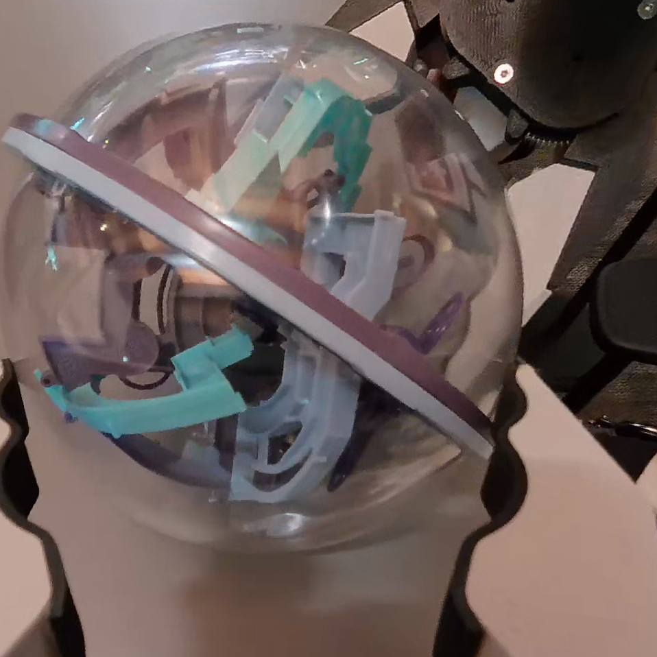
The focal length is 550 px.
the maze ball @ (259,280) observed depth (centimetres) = 9.5
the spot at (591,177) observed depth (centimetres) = 20.9
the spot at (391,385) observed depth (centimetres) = 10.1
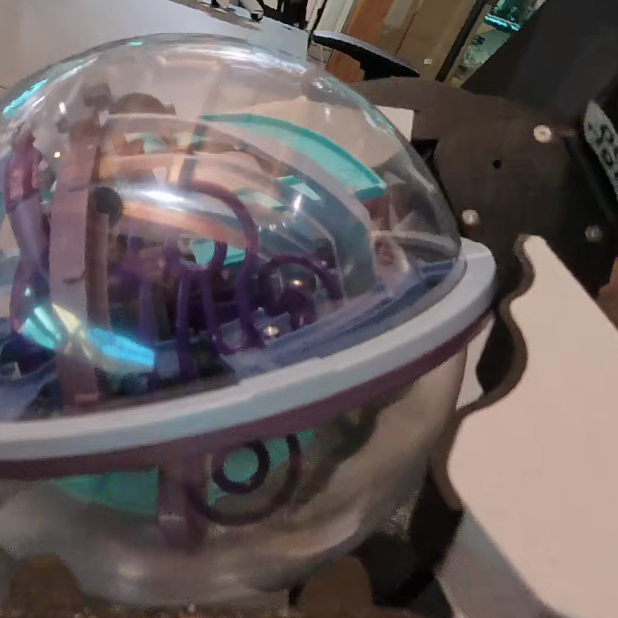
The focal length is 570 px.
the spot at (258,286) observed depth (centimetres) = 11.5
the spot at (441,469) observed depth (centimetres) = 7.8
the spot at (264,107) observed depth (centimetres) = 13.1
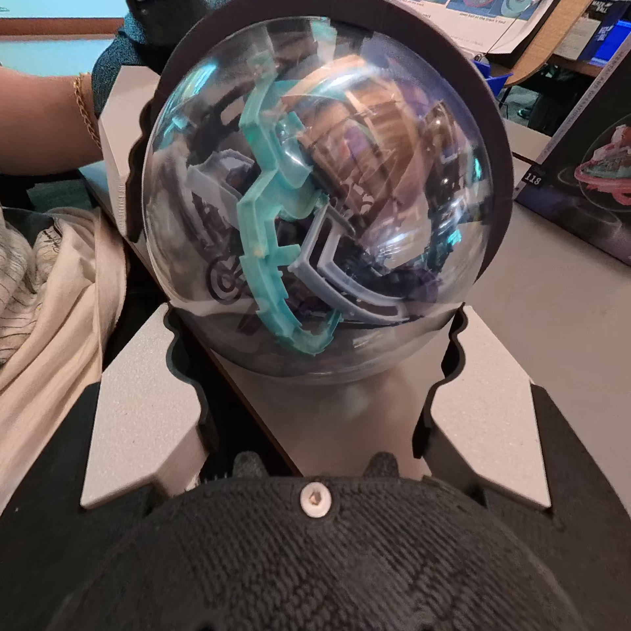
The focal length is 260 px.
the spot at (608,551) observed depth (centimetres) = 4.7
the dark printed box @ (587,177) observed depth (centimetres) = 30.3
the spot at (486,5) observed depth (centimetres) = 37.9
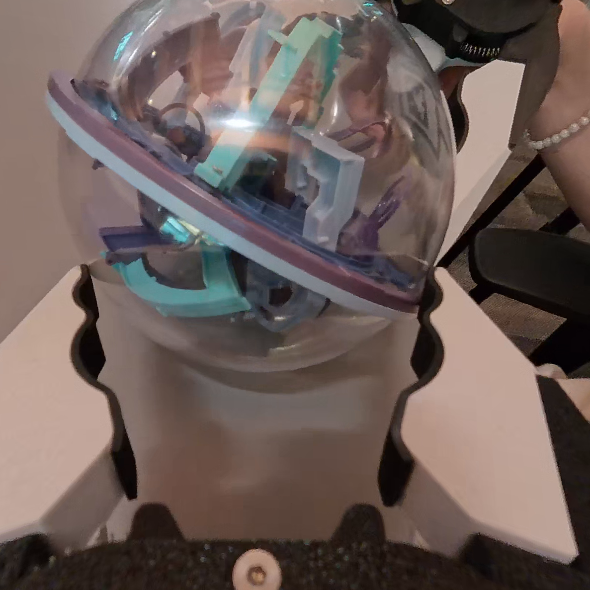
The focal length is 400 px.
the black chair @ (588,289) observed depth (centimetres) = 38.7
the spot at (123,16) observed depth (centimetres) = 12.7
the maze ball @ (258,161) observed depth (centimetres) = 10.7
